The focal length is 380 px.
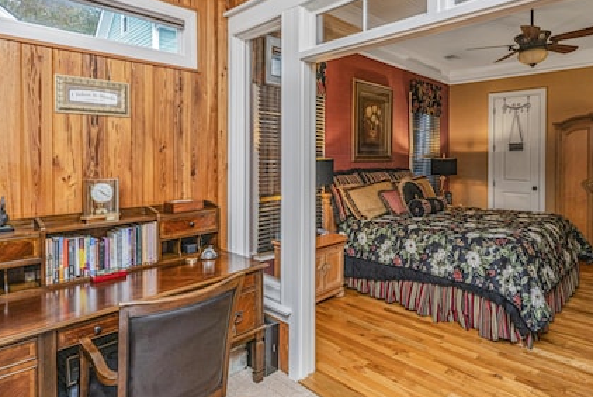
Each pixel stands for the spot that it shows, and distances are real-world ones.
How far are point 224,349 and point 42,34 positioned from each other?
202 cm

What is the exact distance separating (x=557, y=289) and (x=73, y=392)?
3521 millimetres

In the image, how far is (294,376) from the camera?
2.56 m

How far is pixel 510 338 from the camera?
2839 millimetres

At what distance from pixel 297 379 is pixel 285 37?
2172 mm

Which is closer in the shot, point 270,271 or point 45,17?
point 45,17

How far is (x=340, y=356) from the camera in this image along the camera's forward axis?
279 centimetres

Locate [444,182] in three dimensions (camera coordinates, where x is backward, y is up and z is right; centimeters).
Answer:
(-596, 27, 242)

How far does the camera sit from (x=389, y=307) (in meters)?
3.60

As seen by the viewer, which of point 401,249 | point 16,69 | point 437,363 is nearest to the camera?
point 16,69

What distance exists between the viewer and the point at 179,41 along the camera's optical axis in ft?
9.42

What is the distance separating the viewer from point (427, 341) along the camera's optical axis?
2.95 metres

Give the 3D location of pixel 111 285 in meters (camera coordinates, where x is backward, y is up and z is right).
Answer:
(-2.22, -0.44, -0.96)

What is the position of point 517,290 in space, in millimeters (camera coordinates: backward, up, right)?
(-2756, -679, 1656)

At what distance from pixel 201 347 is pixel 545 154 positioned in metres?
5.52

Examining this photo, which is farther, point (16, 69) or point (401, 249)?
point (401, 249)

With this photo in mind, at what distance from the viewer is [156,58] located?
8.85 ft

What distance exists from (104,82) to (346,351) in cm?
244

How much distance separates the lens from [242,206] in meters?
3.03

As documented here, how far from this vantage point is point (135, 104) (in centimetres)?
265

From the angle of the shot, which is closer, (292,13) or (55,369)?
(55,369)

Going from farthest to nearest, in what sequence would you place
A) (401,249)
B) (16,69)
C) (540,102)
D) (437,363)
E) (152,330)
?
(540,102) > (401,249) > (437,363) > (16,69) > (152,330)

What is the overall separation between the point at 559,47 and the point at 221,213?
3.54 meters
